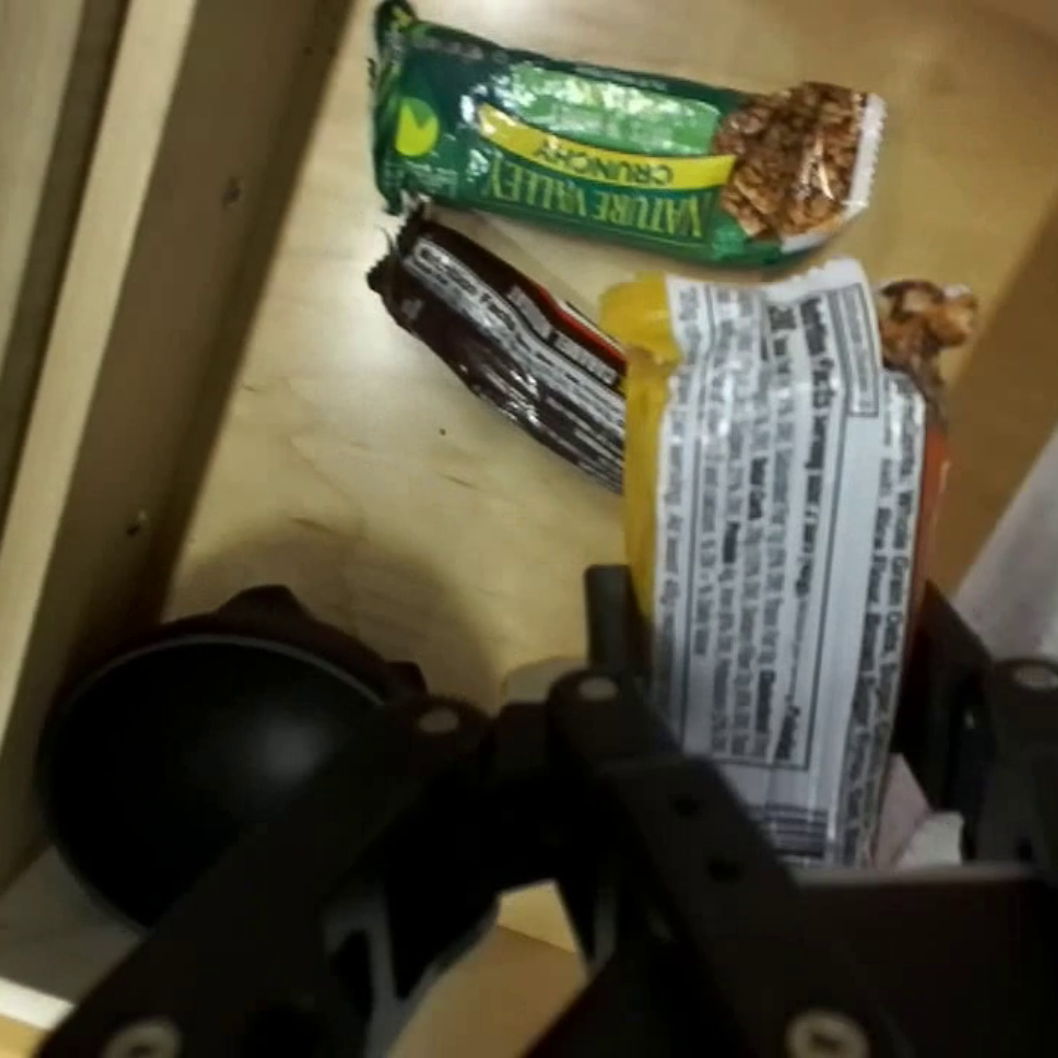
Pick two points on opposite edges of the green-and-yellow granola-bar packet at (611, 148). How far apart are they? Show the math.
Actual size ≈ 13.4 cm
Opposite edges: (373, 102), (869, 199)
Apparent size = √((869 - 373)² + (199 - 102)²) = 505 px
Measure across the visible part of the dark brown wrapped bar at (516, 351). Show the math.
Actual size ≈ 3.5 cm
Opposite edges: (482, 398), (556, 297)
Apparent size = √((556 - 482)² + (398 - 297)²) = 125 px
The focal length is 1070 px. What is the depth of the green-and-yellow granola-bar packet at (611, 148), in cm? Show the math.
Distance = focal length · actual size / apparent size = 1070 · 13.4 / 505 = 28.4 cm
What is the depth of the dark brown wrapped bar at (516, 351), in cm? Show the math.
Distance = focal length · actual size / apparent size = 1070 · 3.5 / 125 = 30.0 cm
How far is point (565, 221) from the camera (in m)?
0.289
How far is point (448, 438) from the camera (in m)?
0.335
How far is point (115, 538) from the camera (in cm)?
30.3
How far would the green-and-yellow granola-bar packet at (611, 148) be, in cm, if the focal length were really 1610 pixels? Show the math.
Distance = focal length · actual size / apparent size = 1610 · 13.4 / 505 = 42.7 cm
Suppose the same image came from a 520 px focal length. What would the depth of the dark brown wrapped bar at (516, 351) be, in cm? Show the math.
Distance = focal length · actual size / apparent size = 520 · 3.5 / 125 = 14.6 cm
